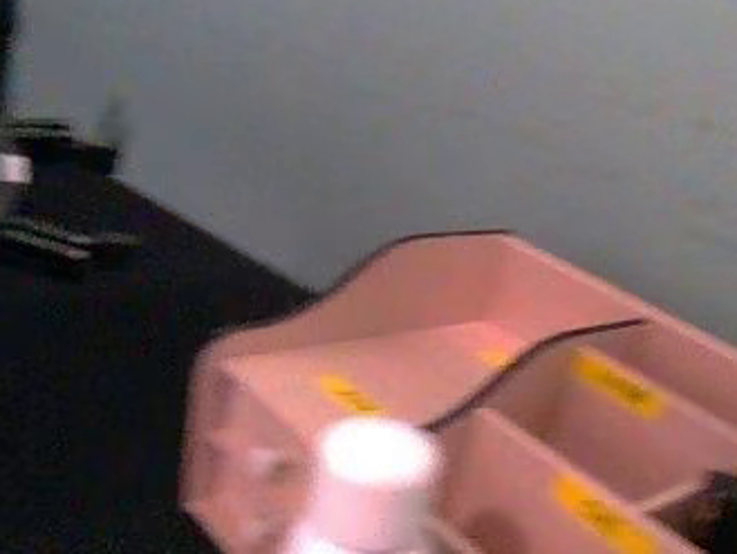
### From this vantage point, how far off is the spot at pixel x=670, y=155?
498 mm

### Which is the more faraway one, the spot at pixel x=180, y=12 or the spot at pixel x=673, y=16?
the spot at pixel x=180, y=12

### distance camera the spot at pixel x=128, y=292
680 mm

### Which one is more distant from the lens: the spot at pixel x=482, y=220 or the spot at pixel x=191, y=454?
the spot at pixel x=482, y=220

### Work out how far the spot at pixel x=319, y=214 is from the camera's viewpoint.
730 mm

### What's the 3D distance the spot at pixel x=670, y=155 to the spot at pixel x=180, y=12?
500 mm

